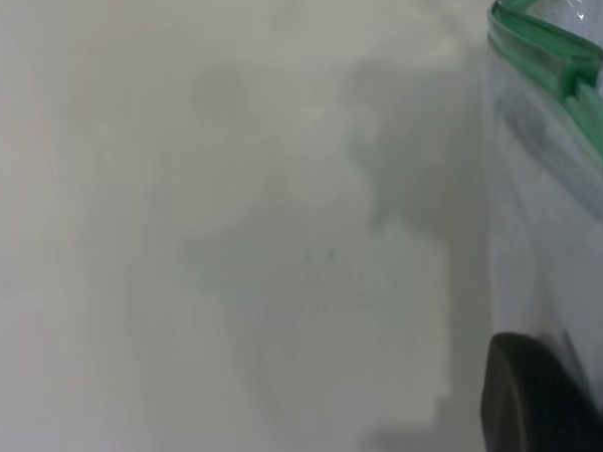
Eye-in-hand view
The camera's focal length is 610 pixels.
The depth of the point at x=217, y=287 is 310 mm.
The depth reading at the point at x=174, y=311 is 310 mm.
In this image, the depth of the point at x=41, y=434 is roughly 301 mm.
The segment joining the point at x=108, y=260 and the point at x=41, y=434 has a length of 91 mm.
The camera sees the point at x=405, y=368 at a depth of 274 mm.
